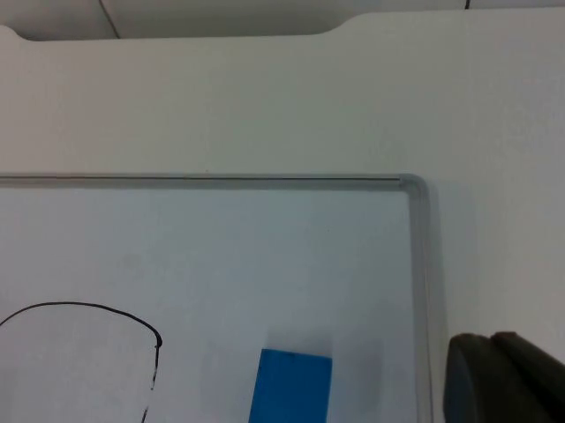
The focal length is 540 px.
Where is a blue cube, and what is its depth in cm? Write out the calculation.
Location: (290, 386)
Edge pixels: (255, 385), (329, 394)
Apparent size = sqrt((329 - 255)**2 + (394 - 385)**2) = 75 px
Real size ~ 4.9 cm
Depth = focal length * real size / apparent size = 540 * 4.9 / 75 = 35.3 cm
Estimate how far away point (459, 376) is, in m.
0.110
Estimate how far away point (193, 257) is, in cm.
46.7
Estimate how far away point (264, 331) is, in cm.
43.0
